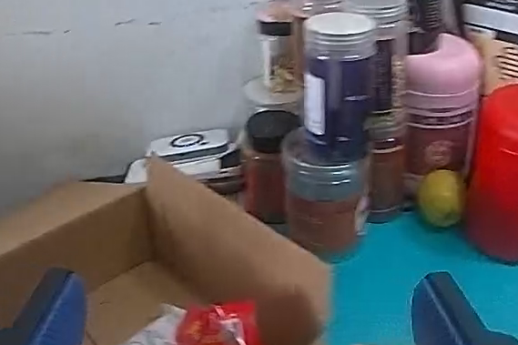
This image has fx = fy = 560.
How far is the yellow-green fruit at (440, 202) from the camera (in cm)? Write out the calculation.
Actual size ≈ 5.8 cm
Edges: (440, 169), (440, 227)
Apparent size = 227 - 169 = 58 px
Distance from the camera = focal length × actual size / apparent size = 560 × 5.8 / 58 = 56.0 cm
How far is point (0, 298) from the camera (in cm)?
44.0
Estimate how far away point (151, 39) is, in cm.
63.7
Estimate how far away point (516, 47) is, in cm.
51.8
